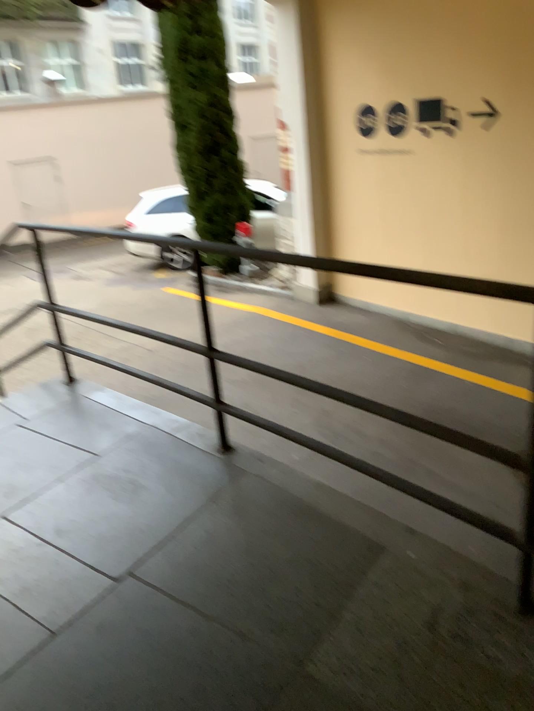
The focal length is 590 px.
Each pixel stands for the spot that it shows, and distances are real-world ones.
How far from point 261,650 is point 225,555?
0.41 metres

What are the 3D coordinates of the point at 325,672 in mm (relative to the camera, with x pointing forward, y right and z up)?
(1536, 156, -848)

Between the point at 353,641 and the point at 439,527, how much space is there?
1684 mm

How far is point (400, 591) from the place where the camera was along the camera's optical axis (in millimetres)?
1765

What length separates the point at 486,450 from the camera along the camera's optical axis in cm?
150

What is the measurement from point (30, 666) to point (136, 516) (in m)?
0.66

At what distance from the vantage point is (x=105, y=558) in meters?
2.03

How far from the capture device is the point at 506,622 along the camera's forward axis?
162cm

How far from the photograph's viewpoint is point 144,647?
1672 millimetres

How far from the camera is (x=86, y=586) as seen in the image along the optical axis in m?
1.92

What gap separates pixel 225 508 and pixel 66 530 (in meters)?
0.59

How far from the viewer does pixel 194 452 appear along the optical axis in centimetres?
260

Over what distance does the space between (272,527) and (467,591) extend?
2.24 ft

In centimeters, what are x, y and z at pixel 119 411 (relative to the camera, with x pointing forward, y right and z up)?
(306, -76, -33)

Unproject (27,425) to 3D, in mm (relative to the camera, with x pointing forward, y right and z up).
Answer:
(2998, -1212, -394)

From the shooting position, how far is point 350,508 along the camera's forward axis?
2.20 meters

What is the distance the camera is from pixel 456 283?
1.46 metres
